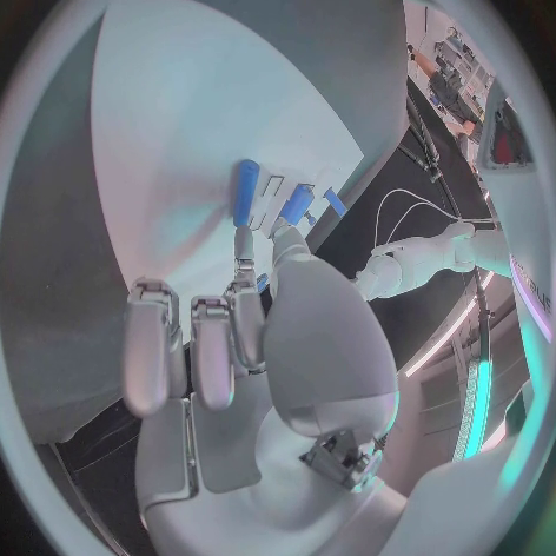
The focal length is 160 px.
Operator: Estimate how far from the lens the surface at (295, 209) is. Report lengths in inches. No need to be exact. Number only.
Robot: 6
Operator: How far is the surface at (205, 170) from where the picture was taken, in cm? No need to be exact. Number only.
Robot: 8
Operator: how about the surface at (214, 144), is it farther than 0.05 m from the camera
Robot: Yes.
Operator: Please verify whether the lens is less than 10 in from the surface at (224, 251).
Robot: Yes.
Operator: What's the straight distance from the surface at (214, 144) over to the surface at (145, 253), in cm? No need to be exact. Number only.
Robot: 8
